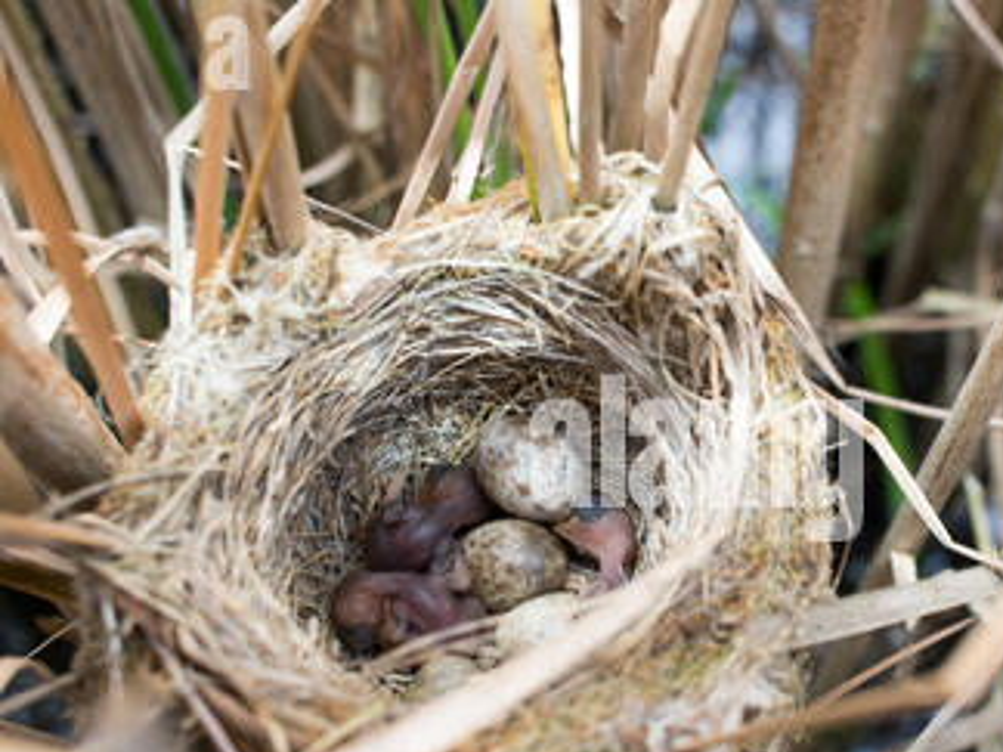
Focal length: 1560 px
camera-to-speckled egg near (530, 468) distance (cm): 30
